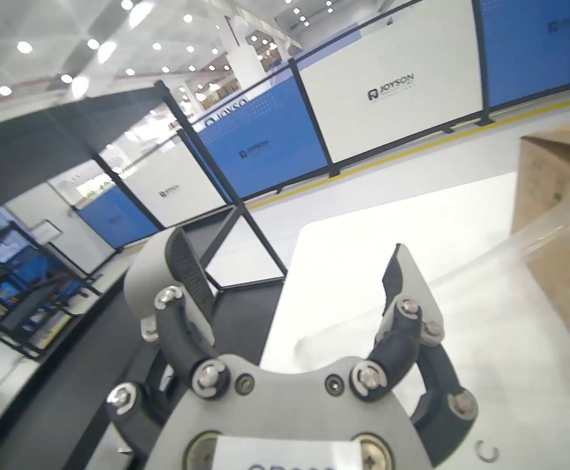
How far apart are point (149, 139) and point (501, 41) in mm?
4519

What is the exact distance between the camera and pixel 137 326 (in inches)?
14.58

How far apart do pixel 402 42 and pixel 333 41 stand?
572 millimetres

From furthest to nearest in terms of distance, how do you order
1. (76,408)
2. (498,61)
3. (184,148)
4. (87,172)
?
(87,172), (184,148), (498,61), (76,408)

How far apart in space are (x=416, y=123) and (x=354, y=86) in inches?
28.05

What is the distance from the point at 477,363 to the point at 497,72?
8.630 ft

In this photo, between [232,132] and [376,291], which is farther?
[232,132]

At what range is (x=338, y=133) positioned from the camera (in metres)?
2.17

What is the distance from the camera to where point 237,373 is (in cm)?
6.4

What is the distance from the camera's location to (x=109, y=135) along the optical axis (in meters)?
0.49

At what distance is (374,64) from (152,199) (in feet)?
10.17

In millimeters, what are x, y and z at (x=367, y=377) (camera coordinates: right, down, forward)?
(22, 41, 60)

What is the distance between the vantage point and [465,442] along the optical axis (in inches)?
6.93

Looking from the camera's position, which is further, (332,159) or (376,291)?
(332,159)

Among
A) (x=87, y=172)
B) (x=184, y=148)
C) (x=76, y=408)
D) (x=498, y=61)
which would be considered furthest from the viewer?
(x=87, y=172)

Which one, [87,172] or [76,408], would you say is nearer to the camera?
[76,408]

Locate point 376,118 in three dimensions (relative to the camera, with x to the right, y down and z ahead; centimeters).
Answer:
(83.7, -114.3, 203.5)

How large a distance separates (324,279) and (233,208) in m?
0.36

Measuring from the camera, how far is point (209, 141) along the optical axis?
7.925 ft

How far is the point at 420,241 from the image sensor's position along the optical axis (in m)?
0.38

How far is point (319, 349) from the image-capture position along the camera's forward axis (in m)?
0.32

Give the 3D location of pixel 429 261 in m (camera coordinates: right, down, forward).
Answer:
(0.228, 0.044, 0.343)

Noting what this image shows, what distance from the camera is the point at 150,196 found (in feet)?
9.61
